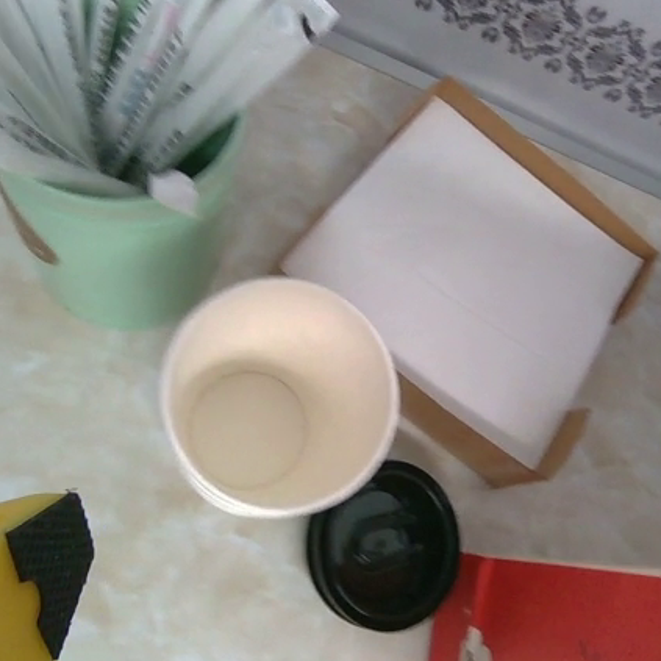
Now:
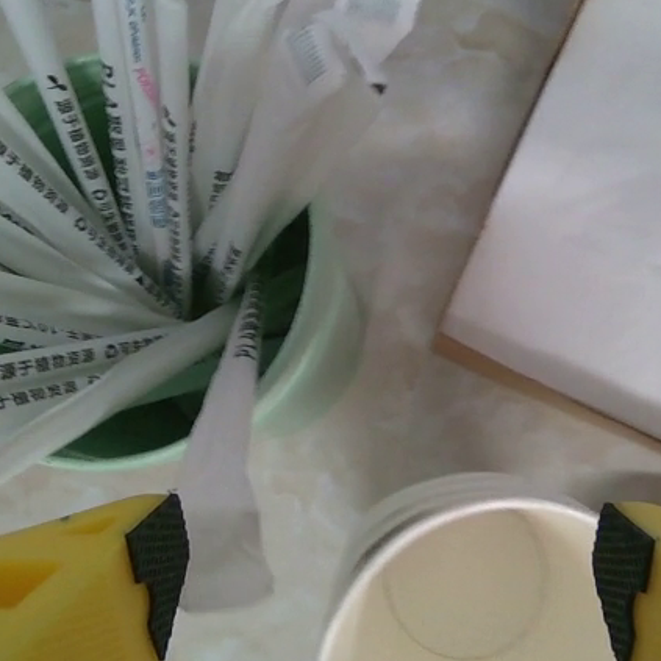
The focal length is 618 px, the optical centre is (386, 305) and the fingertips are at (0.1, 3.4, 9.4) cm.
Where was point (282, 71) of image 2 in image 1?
[265, 21]
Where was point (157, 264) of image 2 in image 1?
[106, 141]
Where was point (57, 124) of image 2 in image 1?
[96, 20]
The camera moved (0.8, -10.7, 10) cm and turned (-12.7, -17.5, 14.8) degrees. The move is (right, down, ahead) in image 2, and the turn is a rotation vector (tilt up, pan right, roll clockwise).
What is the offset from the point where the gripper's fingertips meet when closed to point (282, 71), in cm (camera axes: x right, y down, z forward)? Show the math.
Same point in image 1: (265, 21)
Lens distortion: small
Corrected for the turn = (265, 21) rotated by (12.7, 17.5, -14.8) degrees = (357, -131)
Shift in y = -131 - 71 = -202 px
Pixels from centre = -131 - 305 = -436 px
Depth = (focal length · move down - pixels from centre · move ahead) / shift = (618 · (-10.7) - (-436) · 10) / (-202) = (-6612.6 - (-4360)) / (-202) = -2252.6 / (-202) = 11.2 cm
Right of the camera = (x - centre x) · depth / focal length = (282 - 386) · 11.2 / 618 = -1.9 cm
Down from the camera = (y - centre y) · depth / focal length = (71 - 305) · 11.2 / 618 = -4.2 cm
From the fingertips = (right, down, depth) - fingertips = (-1.9, -4.2, 11.2) - (0.1, 3.4, 9.4) = (-2.0, -7.6, 1.8) cm
Would the fingertips close on that exact spot? no
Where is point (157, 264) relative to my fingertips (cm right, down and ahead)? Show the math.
Same point in image 1: (106, 141)
Lens distortion: small
Corrected for the turn = (106, 141) rotated by (12.7, 17.5, -14.8) degrees = (251, 62)
Shift in y = 62 - 264 = -202 px
Pixels from centre = 62 - 305 = -243 px
Depth = (focal length · move down - pixels from centre · move ahead) / shift = (618 · (-10.7) - (-243) · 10) / (-202) = (-6612.6 - (-2430)) / (-202) = -4182.6 / (-202) = 20.7 cm
Right of the camera = (x - centre x) · depth / focal length = (157 - 386) · 20.7 / 618 = -7.7 cm
Down from the camera = (y - centre y) · depth / focal length = (264 - 305) · 20.7 / 618 = -1.4 cm
From the fingertips = (right, down, depth) - fingertips = (-7.7, -1.4, 20.7) - (0.1, 3.4, 9.4) = (-7.8, -4.8, 11.3) cm
Would the fingertips close on that exact spot? no
